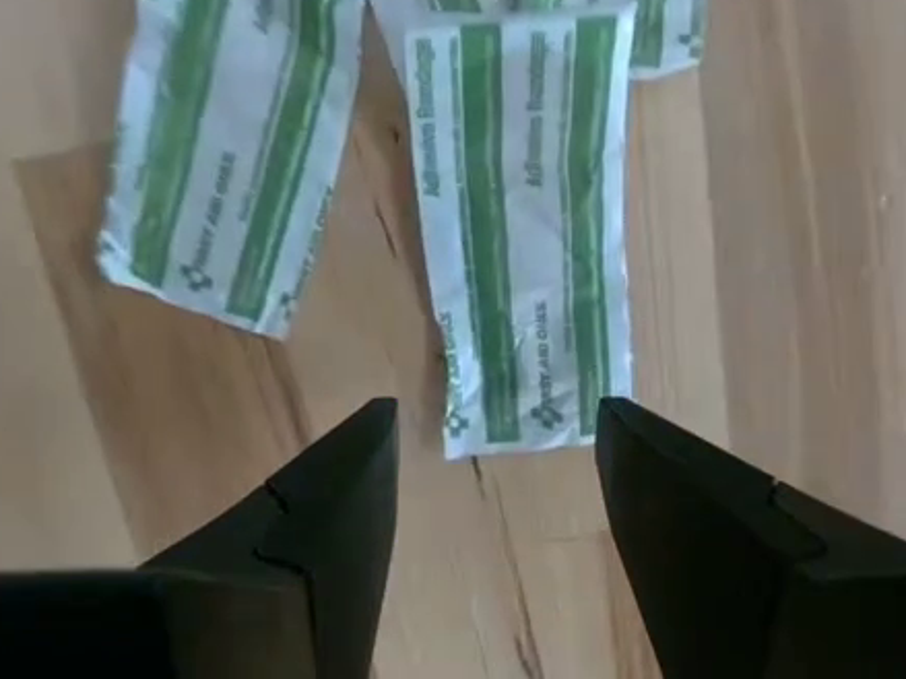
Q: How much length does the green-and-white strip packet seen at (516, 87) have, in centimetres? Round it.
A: close to 9 cm
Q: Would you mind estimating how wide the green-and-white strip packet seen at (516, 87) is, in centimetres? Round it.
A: Approximately 4 cm.
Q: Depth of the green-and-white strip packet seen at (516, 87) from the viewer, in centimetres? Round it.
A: The camera is 13 cm from the green-and-white strip packet seen at (516, 87).
